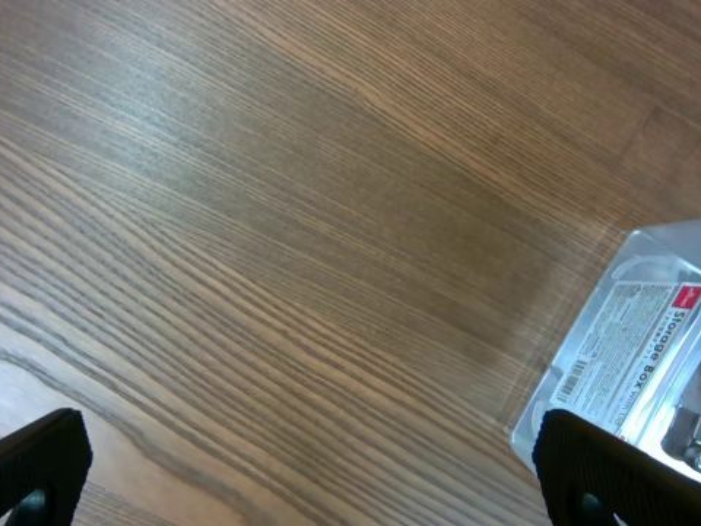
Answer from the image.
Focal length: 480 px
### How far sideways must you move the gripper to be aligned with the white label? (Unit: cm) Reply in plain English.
16.8 cm right or so.

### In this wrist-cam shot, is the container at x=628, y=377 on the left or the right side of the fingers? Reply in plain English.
I'd say right.

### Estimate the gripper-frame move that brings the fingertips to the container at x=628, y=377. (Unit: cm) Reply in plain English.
Shift 15.1 cm right, 7.6 cm down and 10.9 cm forward.

